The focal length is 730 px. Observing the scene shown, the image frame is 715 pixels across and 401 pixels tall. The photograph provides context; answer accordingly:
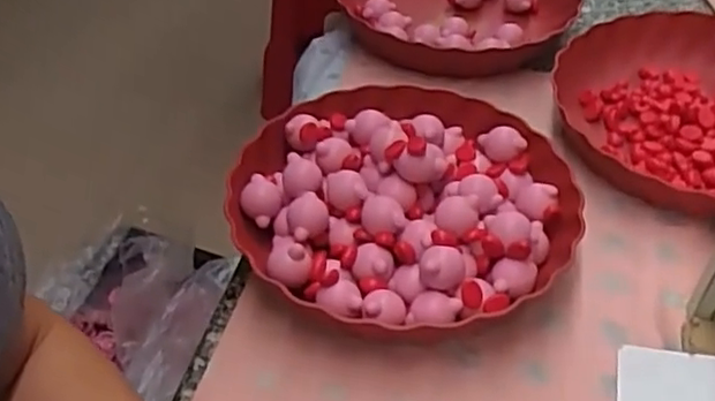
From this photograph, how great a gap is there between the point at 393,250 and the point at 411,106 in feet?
0.478

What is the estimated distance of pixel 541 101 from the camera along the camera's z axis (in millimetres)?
708

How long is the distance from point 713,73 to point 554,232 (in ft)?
0.864

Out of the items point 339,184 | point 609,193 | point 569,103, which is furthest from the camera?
point 569,103

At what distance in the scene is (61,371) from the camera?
15.22 inches

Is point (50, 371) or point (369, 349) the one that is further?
point (369, 349)

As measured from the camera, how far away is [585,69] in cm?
65.3

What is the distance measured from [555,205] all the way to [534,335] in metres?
0.095

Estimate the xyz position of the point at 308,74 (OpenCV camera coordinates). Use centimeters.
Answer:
(-4.9, -12.5, 71.9)

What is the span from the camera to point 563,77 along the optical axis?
65.2cm

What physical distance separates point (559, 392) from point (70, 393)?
0.285m

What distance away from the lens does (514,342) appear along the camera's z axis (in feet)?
1.577

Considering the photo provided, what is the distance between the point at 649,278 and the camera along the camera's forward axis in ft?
1.688

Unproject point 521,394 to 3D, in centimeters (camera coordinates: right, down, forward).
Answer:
(10.2, 12.0, 45.1)

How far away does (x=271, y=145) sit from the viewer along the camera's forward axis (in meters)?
0.566

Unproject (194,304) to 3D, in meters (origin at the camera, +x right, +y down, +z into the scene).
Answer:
(-0.265, 0.170, 1.182)

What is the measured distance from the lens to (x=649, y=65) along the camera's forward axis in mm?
660

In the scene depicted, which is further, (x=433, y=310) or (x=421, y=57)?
(x=421, y=57)

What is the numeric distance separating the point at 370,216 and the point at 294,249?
62mm

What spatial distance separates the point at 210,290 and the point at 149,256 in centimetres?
15.7

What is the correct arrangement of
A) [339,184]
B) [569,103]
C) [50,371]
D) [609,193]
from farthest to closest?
[569,103] → [609,193] → [339,184] → [50,371]

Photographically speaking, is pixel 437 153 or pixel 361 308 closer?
pixel 361 308

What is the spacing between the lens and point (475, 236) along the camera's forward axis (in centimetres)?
49.3
